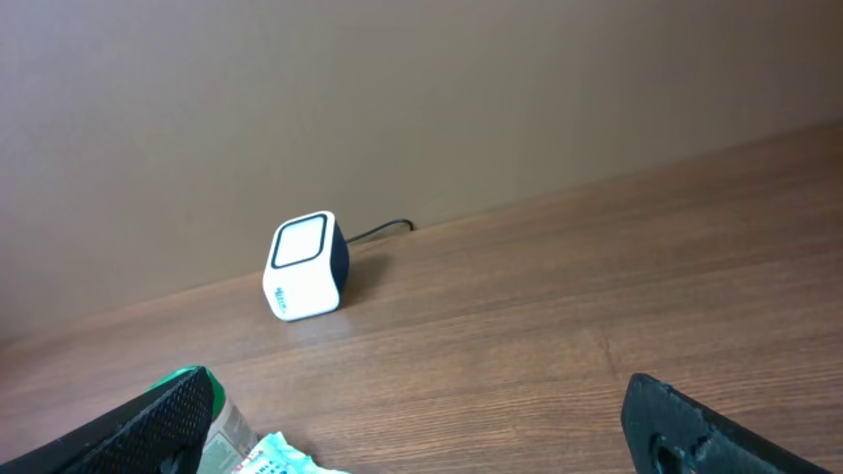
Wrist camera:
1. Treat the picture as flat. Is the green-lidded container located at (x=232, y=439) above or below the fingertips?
below
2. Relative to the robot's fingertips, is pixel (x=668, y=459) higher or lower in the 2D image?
lower
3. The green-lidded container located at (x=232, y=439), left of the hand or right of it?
left
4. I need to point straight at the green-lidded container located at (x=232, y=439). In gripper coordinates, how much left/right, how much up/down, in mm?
137 millimeters to the left / 195 millimeters down
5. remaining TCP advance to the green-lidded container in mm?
around 149 millimeters
